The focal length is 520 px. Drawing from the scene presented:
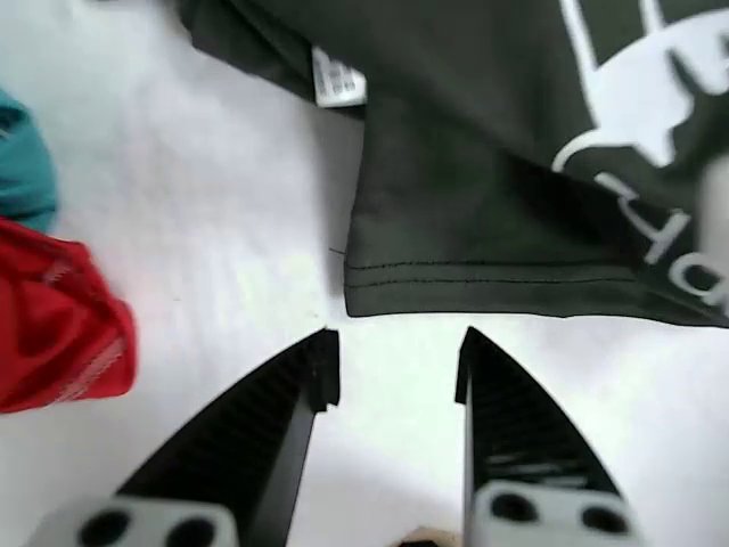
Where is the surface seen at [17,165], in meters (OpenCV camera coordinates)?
(-0.091, -0.027, 0.141)

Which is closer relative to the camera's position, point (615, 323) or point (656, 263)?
point (656, 263)

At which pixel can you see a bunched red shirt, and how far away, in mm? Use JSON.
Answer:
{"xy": [57, 331], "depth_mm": 159}

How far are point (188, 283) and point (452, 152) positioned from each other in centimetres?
9.7

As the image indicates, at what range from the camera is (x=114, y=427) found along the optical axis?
19.6cm

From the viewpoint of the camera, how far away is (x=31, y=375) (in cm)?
14.8

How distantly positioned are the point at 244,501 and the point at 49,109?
0.448 ft

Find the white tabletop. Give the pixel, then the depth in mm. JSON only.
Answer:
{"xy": [228, 228], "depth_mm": 169}

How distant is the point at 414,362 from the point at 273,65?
109mm

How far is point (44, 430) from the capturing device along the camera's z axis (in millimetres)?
197

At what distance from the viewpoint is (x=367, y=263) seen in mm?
171

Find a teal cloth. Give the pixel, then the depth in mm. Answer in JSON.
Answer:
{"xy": [23, 172], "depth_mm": 144}

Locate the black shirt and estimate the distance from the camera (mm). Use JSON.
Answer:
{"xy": [491, 218], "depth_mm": 163}

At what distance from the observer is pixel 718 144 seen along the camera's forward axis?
110 mm

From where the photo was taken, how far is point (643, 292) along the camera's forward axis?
168 mm

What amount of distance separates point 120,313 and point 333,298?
6.7 centimetres

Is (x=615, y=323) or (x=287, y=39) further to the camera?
(x=615, y=323)

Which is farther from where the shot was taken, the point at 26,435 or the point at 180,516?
the point at 26,435

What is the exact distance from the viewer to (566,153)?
11.2 cm

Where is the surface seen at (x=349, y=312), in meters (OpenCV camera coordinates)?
(-0.001, 0.015, 0.176)

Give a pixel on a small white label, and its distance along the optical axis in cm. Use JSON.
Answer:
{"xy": [340, 81], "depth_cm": 14.1}

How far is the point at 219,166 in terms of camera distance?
0.163 m
